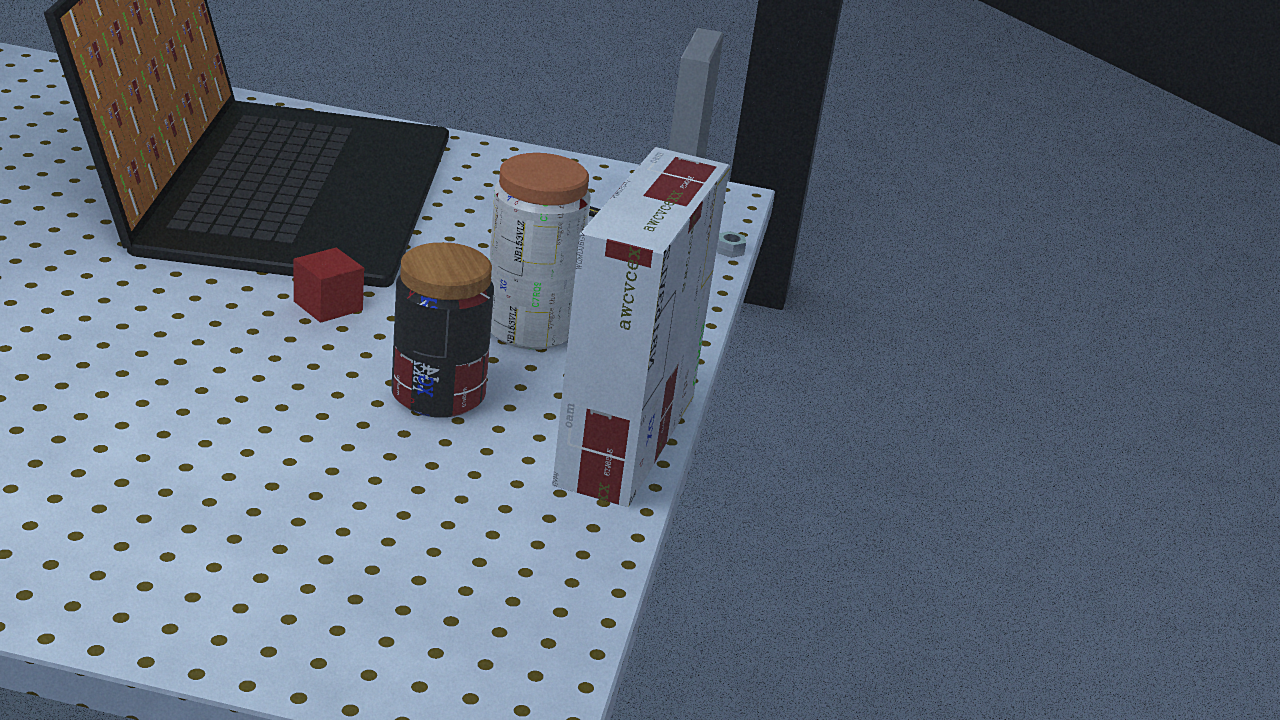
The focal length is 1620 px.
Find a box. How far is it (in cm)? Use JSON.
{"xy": [637, 323], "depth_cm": 108.8}
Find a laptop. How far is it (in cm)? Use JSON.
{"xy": [230, 153], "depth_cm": 156.4}
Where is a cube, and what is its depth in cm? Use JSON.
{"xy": [328, 284], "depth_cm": 132.0}
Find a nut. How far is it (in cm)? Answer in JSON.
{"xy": [731, 244], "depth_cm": 152.0}
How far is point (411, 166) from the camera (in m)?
1.589
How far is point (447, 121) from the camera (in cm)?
336.8
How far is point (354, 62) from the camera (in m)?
3.591
